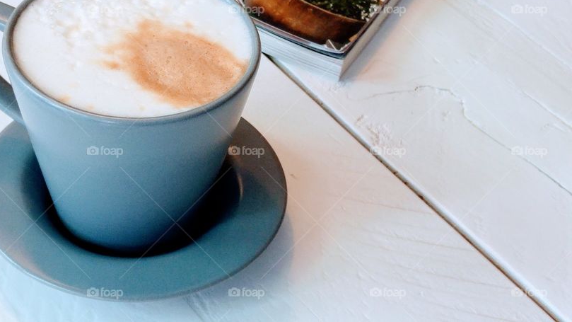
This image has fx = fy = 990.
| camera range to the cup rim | 35.8 cm |
